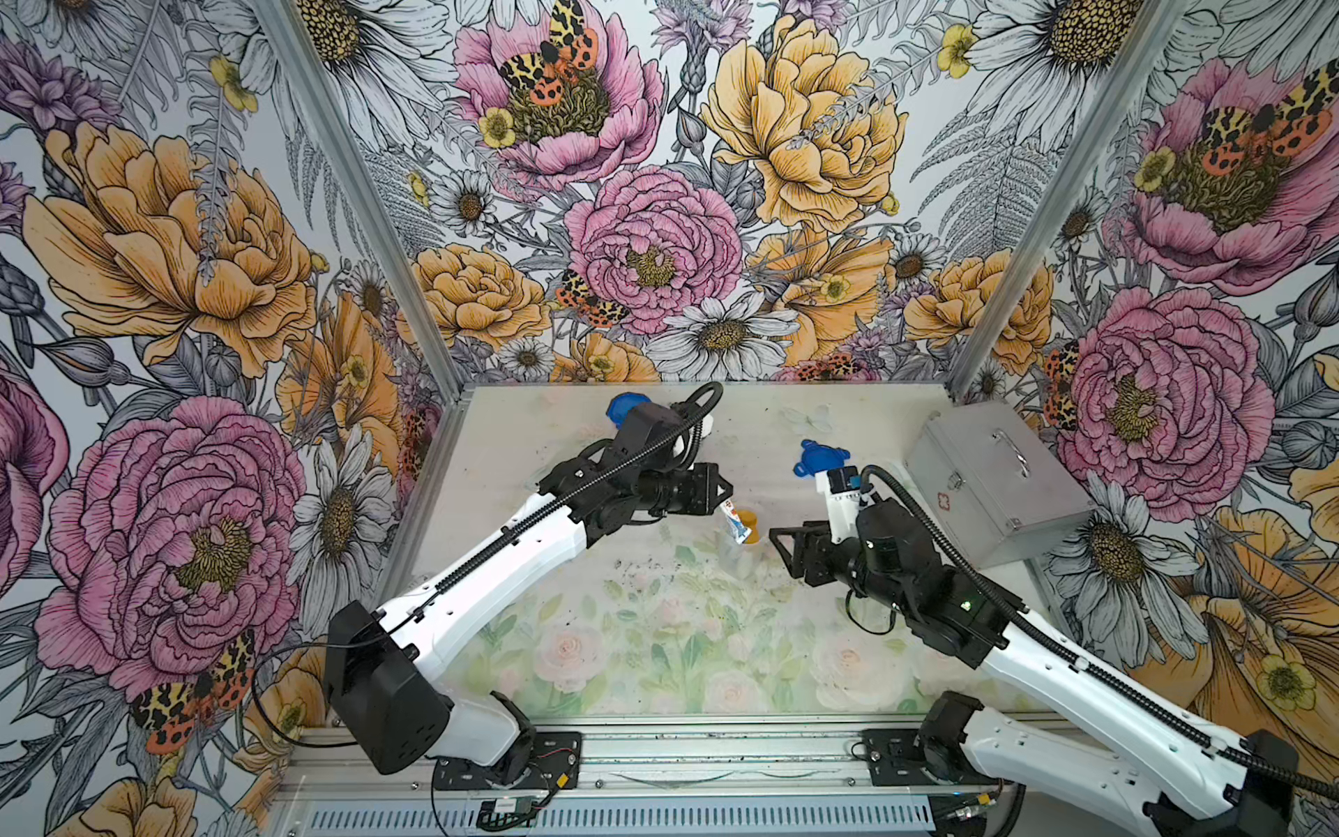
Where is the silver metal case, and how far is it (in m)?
(989, 460), 0.935 m
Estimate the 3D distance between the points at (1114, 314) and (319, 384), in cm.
124.0
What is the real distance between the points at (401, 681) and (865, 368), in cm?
112.8
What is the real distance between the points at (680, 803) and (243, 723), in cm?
57.7
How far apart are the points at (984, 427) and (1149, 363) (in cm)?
24.6
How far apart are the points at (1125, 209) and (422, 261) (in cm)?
120.0
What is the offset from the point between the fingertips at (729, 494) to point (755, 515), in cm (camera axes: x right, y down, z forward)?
5.4, 5.0, 12.6
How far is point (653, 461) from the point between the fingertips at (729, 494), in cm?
19.4
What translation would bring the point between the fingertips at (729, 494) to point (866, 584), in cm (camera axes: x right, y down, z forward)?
14.5, 8.7, -14.3
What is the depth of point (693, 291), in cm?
108.4
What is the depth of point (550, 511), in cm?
49.2
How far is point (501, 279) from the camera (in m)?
1.064
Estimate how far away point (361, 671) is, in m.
0.457
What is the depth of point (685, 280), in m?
1.064
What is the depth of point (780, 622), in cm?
88.5
